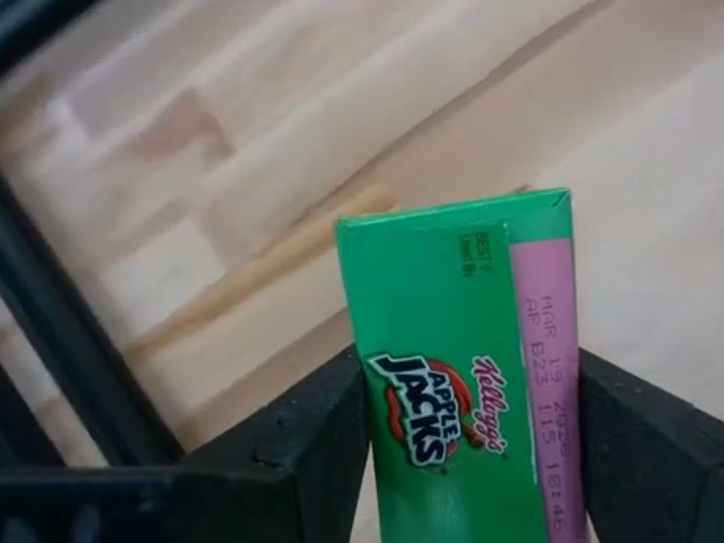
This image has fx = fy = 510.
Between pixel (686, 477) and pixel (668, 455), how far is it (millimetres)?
around 4 millimetres
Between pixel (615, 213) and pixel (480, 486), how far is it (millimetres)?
around 169 millimetres
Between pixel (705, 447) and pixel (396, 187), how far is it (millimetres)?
around 188 millimetres
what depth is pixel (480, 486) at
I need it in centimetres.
around 8.8 centimetres
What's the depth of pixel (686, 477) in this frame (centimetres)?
around 5.7 centimetres
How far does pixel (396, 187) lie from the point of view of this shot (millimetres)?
around 234 millimetres
